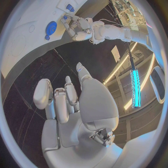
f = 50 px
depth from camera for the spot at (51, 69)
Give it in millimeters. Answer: Its depth is about 671 mm.
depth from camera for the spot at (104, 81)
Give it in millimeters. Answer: Its depth is about 1183 mm.
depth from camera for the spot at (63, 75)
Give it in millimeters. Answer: Its depth is about 844 mm.
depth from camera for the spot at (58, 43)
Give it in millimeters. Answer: Its depth is about 317 mm.
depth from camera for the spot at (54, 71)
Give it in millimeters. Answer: Its depth is about 706 mm.
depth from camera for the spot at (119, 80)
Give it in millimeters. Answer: Its depth is about 2051 mm.
